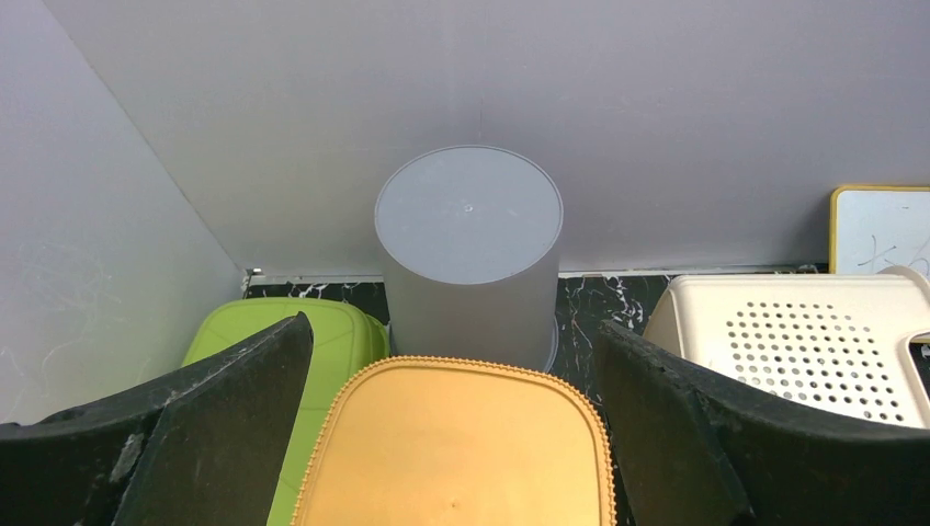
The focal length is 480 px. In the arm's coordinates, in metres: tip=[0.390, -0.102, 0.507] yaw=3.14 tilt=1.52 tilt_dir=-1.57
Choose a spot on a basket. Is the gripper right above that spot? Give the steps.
Basket: at (805, 334)
Going straight down, the gripper lands at: (462, 480)
Gap right in the image ≈ 0.288 m
Gap up in the image ≈ 0.118 m
Image right, in the arm's axes = (cos(yaw), sin(yaw)) = (cos(3.14), sin(3.14)) = (-1.000, 0.002)
Image up, in the arm's axes = (-sin(yaw), cos(yaw)) = (-0.002, -1.000)
Move = gap right × image right + gap up × image up = 0.288 × (-1.000, 0.002) + 0.118 × (-0.002, -1.000) = (-0.288, -0.117) m
Target = tip + move = (0.390, -0.102) + (-0.288, -0.117) = (0.102, -0.219) m
Distance to move = √((-0.288)² + (-0.117)²) = 0.311 m
Lined up (within 0.02 m)? 0.311 ≥ 0.02, so no
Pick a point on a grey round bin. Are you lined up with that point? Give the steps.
Grey round bin: at (469, 203)
Going straight down, the gripper lands at: (462, 480)
Gap right in the image ≈ 0.008 m
Gap up in the image ≈ 0.274 m
Image right, in the arm's axes = (cos(yaw), sin(yaw)) = (cos(3.14), sin(3.14)) = (-1.000, 0.002)
Image up, in the arm's axes = (-sin(yaw), cos(yaw)) = (-0.002, -1.000)
Move = gap right × image right + gap up × image up = 0.008 × (-1.000, 0.002) + 0.274 × (-0.002, -1.000) = (-0.009, -0.274) m
Target = tip + move = (0.390, -0.102) + (-0.009, -0.274) = (0.381, -0.376) m
Distance to move = √((-0.009)² + (-0.274)²) = 0.274 m
Lined up (within 0.02 m)? 0.274 ≥ 0.02, so no
